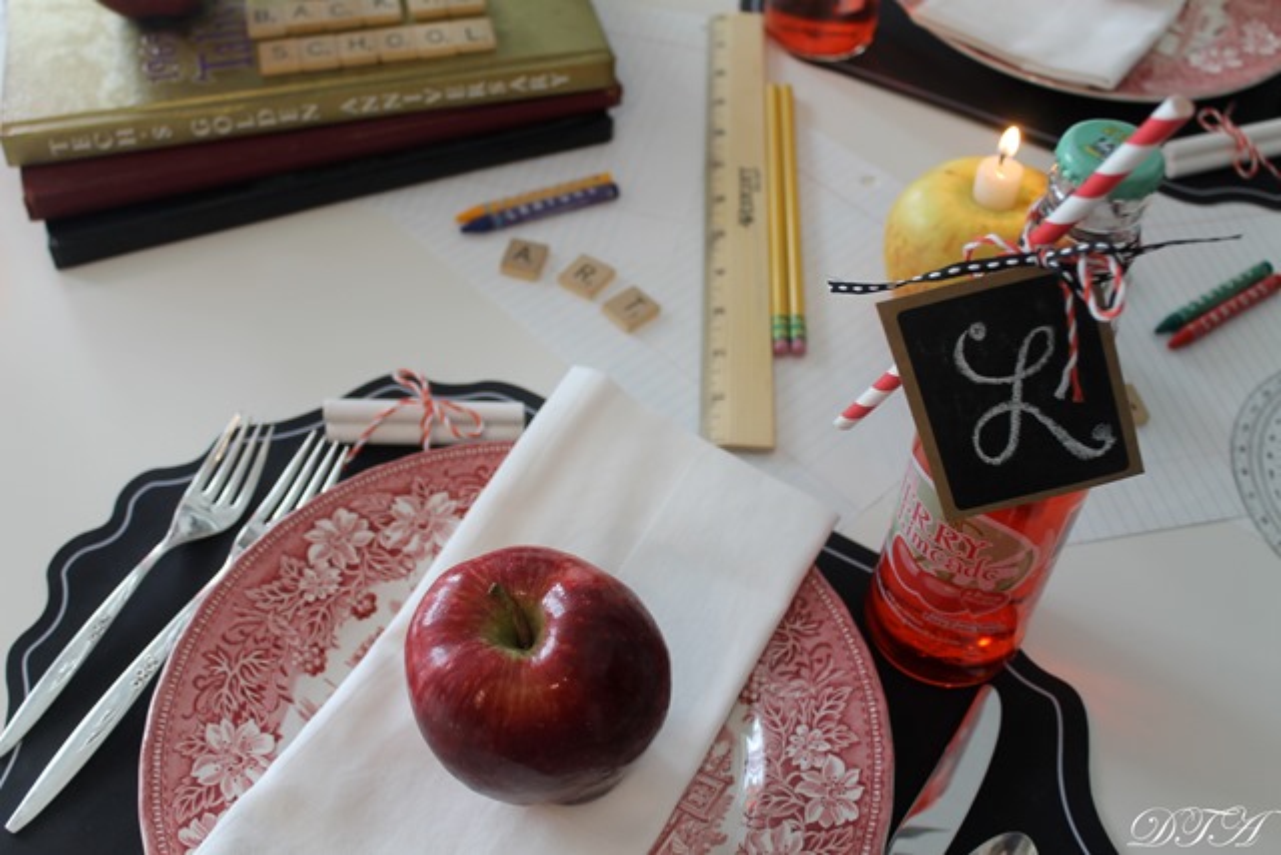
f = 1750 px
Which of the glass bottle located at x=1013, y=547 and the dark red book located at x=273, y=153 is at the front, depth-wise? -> the glass bottle
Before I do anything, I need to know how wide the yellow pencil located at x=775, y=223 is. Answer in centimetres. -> approximately 0.6 cm
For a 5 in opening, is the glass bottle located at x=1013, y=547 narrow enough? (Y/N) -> Y
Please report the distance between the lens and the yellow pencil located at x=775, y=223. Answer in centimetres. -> approximately 80.0 cm
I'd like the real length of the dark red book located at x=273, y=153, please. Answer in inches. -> approximately 10.7 in
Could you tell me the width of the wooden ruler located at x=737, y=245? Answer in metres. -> approximately 0.027 m
